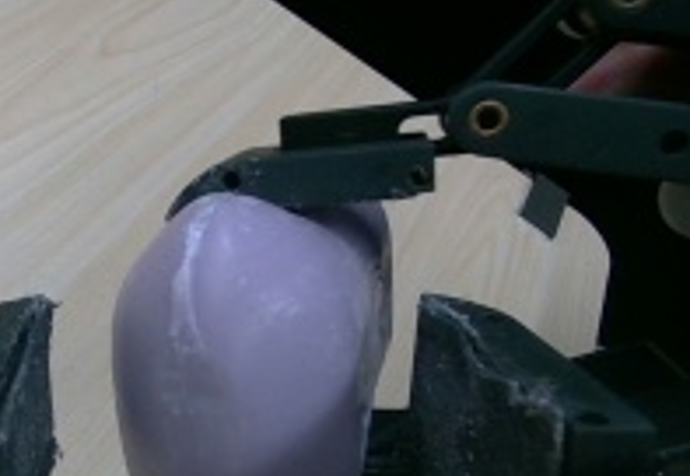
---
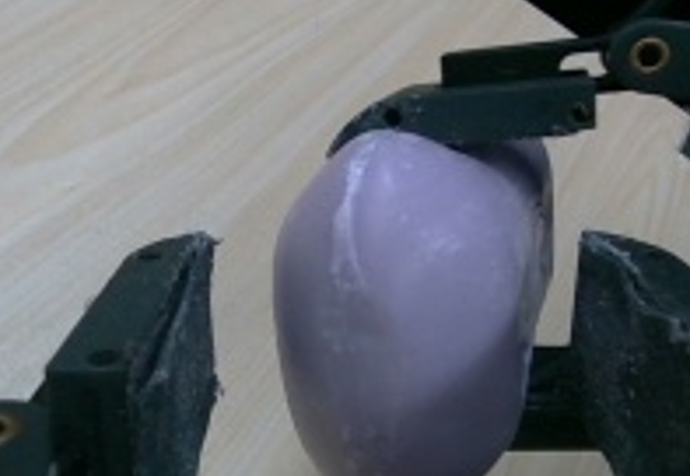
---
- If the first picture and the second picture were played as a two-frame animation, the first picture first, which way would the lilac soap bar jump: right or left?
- Right.
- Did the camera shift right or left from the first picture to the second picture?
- Left.
